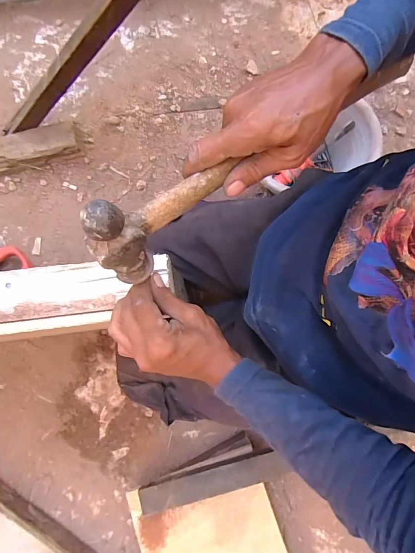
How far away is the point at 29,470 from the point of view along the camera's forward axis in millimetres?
761

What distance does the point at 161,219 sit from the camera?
0.270 metres

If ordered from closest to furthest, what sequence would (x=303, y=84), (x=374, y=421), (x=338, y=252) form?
(x=303, y=84) → (x=338, y=252) → (x=374, y=421)

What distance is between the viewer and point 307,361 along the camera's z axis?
0.404m

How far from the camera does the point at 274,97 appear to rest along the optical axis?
24.5 centimetres

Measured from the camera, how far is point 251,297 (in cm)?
44.2

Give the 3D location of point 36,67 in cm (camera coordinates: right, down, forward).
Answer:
(-44.6, -54.9, 90.3)

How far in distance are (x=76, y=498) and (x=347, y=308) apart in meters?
0.713

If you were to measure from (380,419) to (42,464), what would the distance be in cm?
68.7

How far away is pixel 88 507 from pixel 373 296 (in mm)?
737

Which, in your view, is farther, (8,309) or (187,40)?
(187,40)

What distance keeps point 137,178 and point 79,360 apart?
1.428ft

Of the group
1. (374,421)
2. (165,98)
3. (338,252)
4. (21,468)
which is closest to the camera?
(338,252)

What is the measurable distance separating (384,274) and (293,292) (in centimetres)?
12.1

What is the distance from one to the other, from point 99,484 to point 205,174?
0.729 metres

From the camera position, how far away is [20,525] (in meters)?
0.697

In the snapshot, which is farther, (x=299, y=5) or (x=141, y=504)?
(x=299, y=5)

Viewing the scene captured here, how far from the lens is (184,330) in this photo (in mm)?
329

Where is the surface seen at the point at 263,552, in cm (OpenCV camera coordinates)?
(10.8, 51.3, 67.0)

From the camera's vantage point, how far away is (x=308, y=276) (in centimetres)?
40.6

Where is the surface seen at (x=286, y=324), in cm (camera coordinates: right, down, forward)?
(9.4, 5.6, 40.6)

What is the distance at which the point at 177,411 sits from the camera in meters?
0.537

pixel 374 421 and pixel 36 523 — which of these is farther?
pixel 36 523
